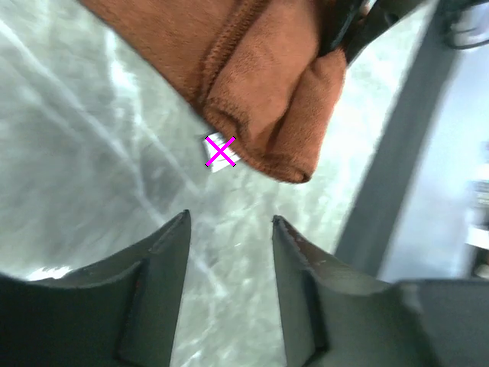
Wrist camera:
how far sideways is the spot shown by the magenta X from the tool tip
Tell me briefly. Roughly 0.4 inches to the left.
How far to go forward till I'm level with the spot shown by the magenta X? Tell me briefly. Around 2.7 inches to go.
